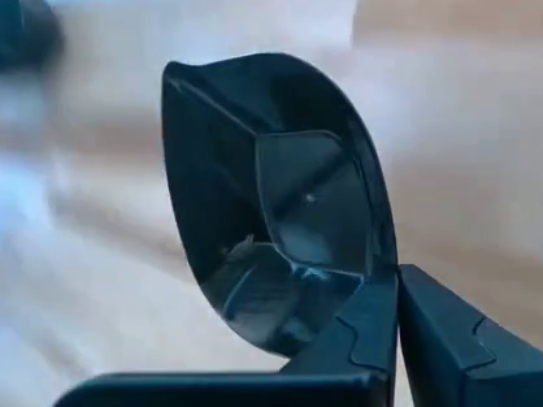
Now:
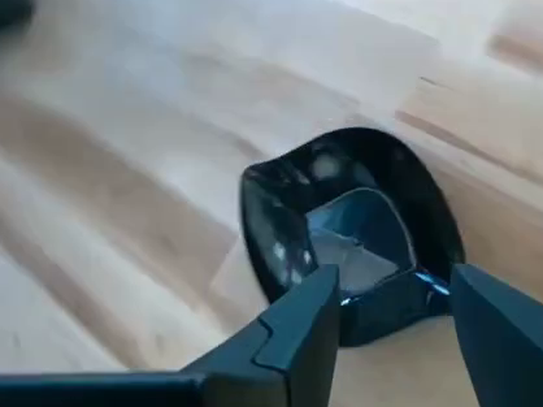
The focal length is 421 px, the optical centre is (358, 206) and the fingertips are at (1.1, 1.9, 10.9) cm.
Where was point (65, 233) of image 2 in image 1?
[152, 206]
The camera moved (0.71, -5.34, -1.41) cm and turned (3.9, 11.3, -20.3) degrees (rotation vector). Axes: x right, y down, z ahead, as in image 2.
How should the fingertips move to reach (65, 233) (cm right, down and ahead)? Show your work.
Same point in image 1: (152, 206)
Lens distortion: small
Without the rotation = (152, 206) rotated by (-3.9, -11.3, 20.3) degrees = (49, 140)
Parallax in y = 140 − 233 = -93 px
Pixels from centre = 140 − 206 = -66 px
Depth = (focal length × move down − pixels from centre × move ahead) ÷ parallax = (421 × (-5.34) − (-66) × (-1.41)) ÷ (-93) = (-2248.14 − 93.06) ÷ (-93) = -2341.2 ÷ (-93) = 25.2 cm
Right of the camera ≈ -17.8 cm
Down from the camera ≈ 1.6 cm
Offset = (right, down, depth) − fingertips = (-17.8, 1.6, 25.2) − (1.1, 1.9, 10.9) = (-18.9, -0.3, 14.3) cm
If I closed now, would that point be between the fingertips? no
